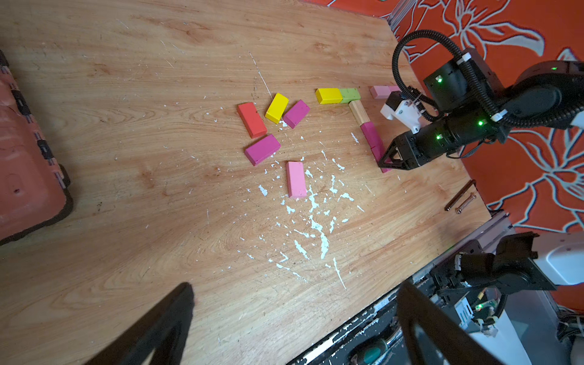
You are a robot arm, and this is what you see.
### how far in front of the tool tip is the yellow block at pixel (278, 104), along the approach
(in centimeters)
35.4 centimeters

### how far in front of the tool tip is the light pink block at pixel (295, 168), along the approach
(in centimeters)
27.2 centimeters

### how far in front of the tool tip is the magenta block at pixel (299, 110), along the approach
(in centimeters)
36.2 centimeters

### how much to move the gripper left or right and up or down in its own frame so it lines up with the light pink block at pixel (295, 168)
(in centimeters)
0.1 centimeters right, 6.5 centimeters down

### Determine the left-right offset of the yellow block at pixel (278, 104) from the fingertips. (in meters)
0.031 meters left

